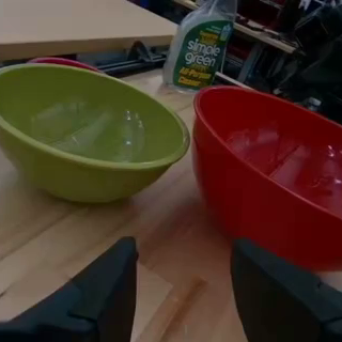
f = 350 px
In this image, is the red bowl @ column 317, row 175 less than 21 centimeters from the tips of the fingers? nope
